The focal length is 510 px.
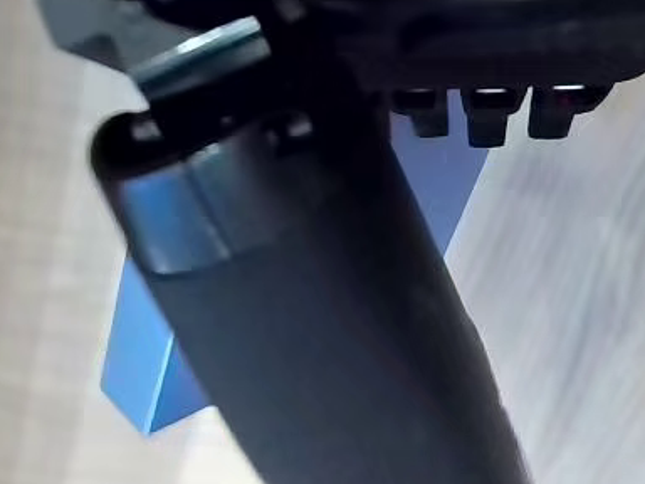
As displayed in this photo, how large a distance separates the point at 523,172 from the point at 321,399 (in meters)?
0.233

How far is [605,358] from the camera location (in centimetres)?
18.7

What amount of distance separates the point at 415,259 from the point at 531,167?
222 millimetres

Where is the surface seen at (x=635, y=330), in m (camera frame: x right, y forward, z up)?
(0.115, 0.173, -0.033)

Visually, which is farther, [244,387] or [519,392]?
[519,392]

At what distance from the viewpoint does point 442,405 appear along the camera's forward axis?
0.221 feet

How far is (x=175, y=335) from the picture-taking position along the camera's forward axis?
0.212 ft

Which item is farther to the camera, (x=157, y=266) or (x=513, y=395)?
(x=513, y=395)

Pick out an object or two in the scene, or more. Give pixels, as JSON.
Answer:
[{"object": "blue folder", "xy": [145, 368]}]

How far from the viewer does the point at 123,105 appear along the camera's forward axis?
36.1 centimetres

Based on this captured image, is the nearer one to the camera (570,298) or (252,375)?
(252,375)

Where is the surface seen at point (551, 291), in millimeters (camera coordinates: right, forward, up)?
(108, 227, -24)

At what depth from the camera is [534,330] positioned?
0.234m

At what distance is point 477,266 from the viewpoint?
29.7 cm

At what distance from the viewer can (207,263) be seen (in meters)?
0.057

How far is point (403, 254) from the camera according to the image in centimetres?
6.1

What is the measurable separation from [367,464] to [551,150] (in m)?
0.219

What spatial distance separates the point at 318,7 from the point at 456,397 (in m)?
0.052
